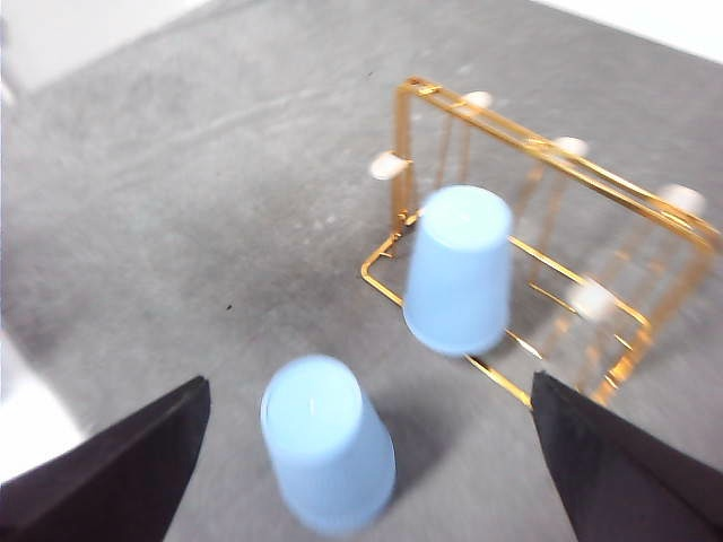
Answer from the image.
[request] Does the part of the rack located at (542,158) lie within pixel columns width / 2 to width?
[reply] yes
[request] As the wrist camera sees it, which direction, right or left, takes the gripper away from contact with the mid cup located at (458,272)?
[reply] left
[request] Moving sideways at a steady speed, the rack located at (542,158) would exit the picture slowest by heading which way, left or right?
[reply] left
